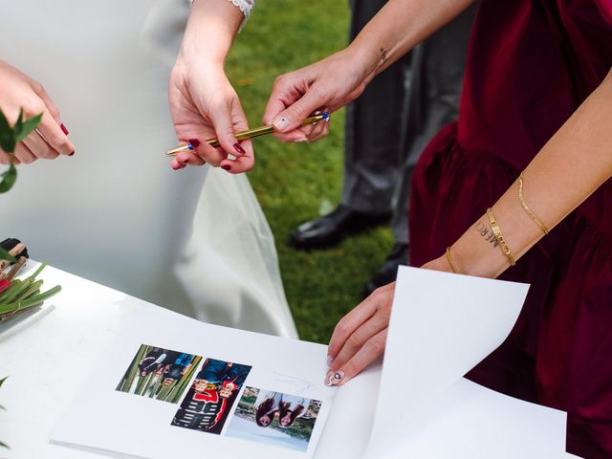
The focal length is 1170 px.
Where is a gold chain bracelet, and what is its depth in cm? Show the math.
Pixel: (527, 208)
Opposite edges: (518, 176), (544, 233)
Apparent size = sqrt((544 - 518)^2 + (233 - 176)^2) = 63 px
Physical size ≈ 5.3 cm
Depth = focal length * physical size / apparent size = 1170 * 5.3 / 63 = 98.4 cm
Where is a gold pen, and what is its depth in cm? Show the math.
Pixel: (248, 133)
Opposite edges: (165, 154), (328, 116)
Apparent size = sqrt((328 - 165)^2 + (154 - 116)^2) = 167 px
Physical size ≈ 15.9 cm
Depth = focal length * physical size / apparent size = 1170 * 15.9 / 167 = 111.4 cm
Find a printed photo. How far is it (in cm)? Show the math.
Pixel: (274, 419)
Opposite edges: (233, 415), (315, 422)
Apparent size = sqrt((315 - 233)^2 + (422 - 415)^2) = 82 px
Physical size ≈ 6.7 cm
Depth = focal length * physical size / apparent size = 1170 * 6.7 / 82 = 95.6 cm
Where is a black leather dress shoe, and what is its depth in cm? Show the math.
Pixel: (335, 228)
Opposite edges: (290, 240), (389, 212)
Apparent size = sqrt((389 - 290)^2 + (240 - 212)^2) = 103 px
Physical size ≈ 17.5 cm
Depth = focal length * physical size / apparent size = 1170 * 17.5 / 103 = 198.8 cm
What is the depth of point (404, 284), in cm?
91.1
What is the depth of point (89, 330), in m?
1.039
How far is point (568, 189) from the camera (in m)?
0.959
